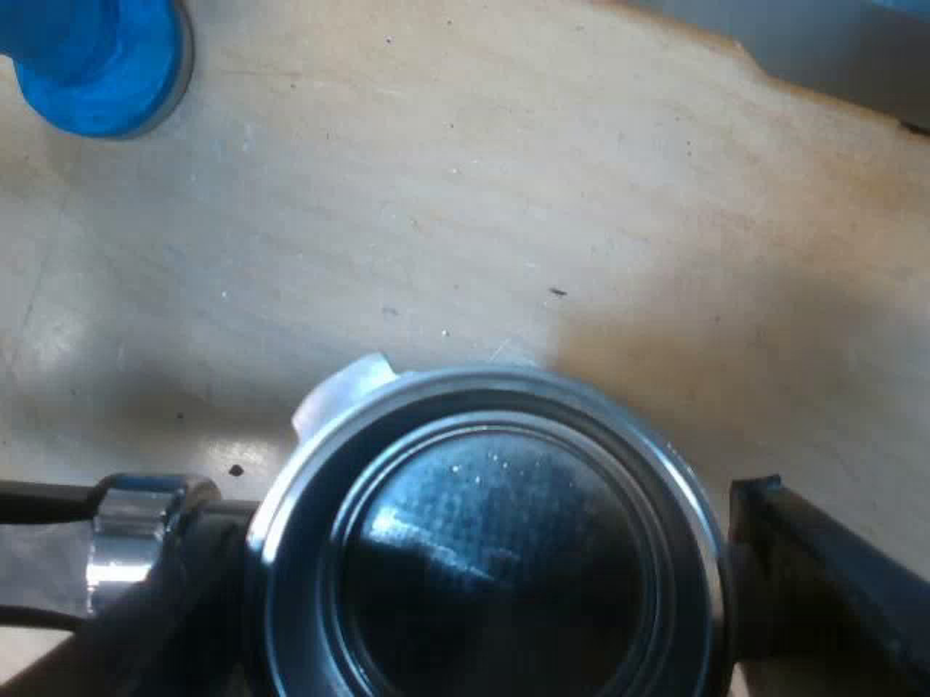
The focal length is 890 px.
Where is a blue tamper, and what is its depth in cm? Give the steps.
Position in the image: (95, 60)
Edges: (15, 69), (193, 69)
Span in the image = 193 − 15 = 178 px
Real span ≈ 4.9 cm
Distance = focal length × real span ÷ span in the image = 890 × 4.9 ÷ 178 = 24.5 cm
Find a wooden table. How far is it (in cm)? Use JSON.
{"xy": [509, 189], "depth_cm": 23.9}
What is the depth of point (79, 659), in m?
0.079
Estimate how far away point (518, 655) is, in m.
0.116
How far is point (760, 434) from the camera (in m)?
0.228
